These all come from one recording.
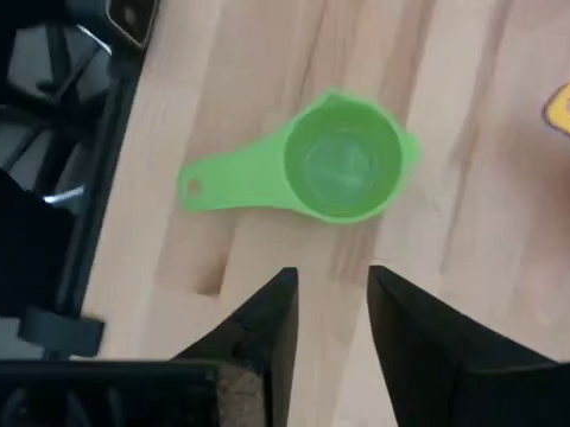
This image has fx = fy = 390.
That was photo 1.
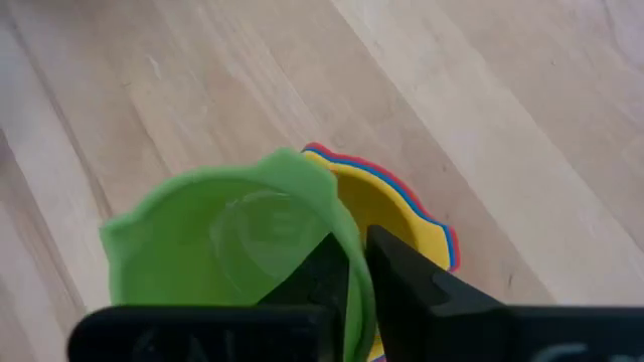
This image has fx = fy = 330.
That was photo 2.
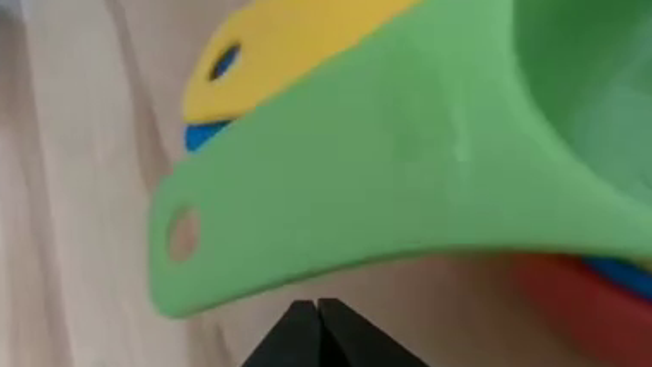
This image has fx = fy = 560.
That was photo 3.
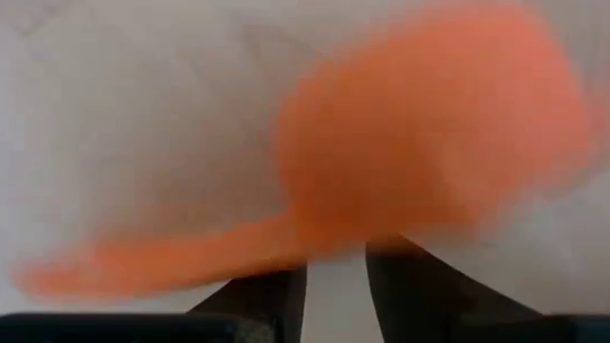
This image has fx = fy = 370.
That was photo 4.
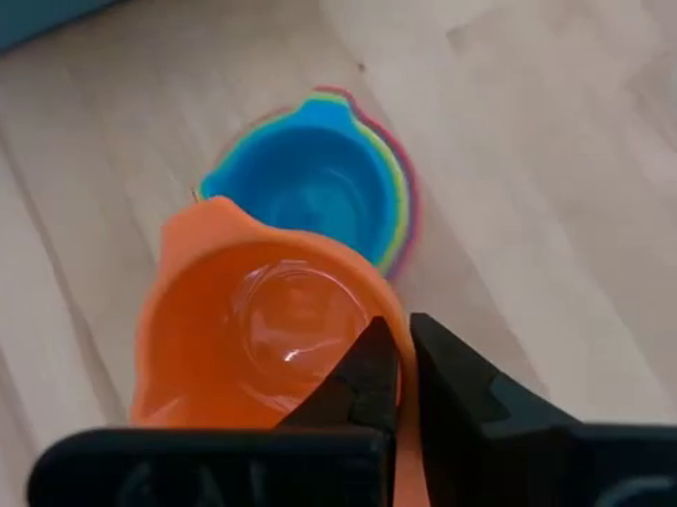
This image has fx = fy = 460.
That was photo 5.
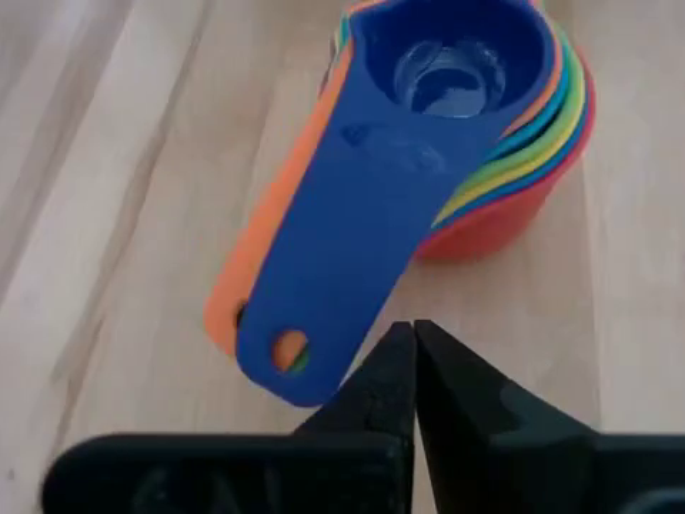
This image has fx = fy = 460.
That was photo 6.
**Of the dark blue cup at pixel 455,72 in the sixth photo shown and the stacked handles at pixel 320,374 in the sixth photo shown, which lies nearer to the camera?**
The stacked handles.

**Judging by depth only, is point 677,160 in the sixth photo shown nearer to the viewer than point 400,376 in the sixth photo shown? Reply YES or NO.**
NO.

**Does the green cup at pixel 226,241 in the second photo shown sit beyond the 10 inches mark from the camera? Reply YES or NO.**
NO.

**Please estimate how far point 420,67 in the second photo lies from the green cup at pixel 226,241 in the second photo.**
About 5.5 inches.

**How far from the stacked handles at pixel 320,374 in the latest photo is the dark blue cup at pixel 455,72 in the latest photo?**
About 3.9 inches.

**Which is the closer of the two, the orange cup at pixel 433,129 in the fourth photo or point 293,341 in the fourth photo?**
Point 293,341 in the fourth photo.

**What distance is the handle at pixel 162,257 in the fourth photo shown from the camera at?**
About 4.5 inches.

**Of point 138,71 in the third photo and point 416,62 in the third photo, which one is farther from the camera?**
Point 138,71 in the third photo.

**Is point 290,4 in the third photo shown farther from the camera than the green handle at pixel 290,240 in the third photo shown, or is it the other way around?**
Point 290,4 in the third photo shown.

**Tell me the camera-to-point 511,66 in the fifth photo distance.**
About 9.1 inches.

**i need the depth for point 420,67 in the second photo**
About 7.2 inches.

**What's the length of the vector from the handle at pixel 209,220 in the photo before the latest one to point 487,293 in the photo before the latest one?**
About 6.0 inches.

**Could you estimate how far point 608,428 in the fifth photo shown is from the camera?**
About 1.4 inches.

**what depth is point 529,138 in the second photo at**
About 6.7 inches.

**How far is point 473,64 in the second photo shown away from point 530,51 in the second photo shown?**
About 1.2 inches.

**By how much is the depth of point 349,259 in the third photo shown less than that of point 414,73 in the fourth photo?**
1.0 inches.

